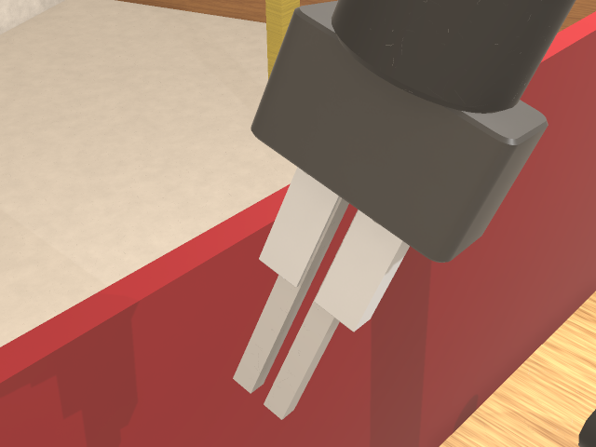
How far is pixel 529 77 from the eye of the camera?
27.5 centimetres

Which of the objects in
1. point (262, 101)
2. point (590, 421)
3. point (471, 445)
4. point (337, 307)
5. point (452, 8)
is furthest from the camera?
point (471, 445)

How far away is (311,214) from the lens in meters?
0.334

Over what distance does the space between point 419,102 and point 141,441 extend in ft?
0.845

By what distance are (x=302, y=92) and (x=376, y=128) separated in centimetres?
3.3

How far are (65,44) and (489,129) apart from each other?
366.0 cm

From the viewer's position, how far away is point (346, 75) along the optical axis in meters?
0.289

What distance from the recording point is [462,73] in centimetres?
25.8

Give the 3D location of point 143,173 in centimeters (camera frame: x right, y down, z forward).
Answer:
(-51.9, -16.8, 273.9)

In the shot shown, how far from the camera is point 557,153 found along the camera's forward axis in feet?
2.332

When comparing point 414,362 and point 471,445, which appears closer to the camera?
point 414,362

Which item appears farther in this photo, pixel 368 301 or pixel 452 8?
pixel 368 301

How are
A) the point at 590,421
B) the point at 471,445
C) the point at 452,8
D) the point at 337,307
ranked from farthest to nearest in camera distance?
the point at 471,445
the point at 590,421
the point at 337,307
the point at 452,8

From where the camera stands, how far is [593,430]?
636 mm

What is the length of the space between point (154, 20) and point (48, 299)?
6.738 feet

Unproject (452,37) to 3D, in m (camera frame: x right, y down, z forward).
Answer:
(0.048, -0.058, 0.252)

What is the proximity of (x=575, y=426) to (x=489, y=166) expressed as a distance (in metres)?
0.614

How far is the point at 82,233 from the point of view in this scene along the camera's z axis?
2459 mm

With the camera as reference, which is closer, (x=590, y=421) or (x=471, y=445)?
(x=590, y=421)

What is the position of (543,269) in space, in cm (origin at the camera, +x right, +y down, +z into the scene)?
(24.3, 4.6, 80.4)

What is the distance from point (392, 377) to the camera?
64.2 cm

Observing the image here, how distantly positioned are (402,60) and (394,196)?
0.053 metres

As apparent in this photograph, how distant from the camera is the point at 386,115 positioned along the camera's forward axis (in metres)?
0.285
